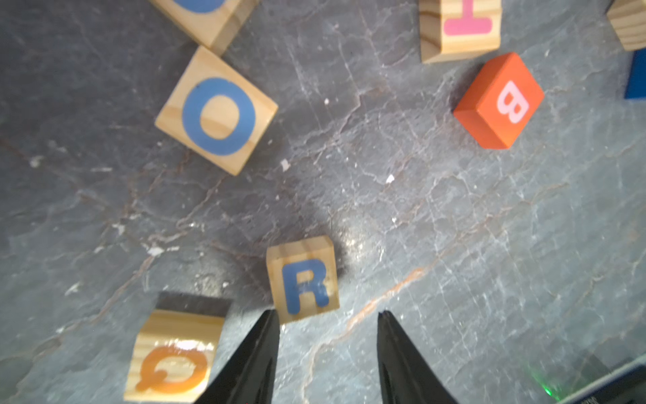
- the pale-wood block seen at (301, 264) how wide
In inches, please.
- about 1.1 inches
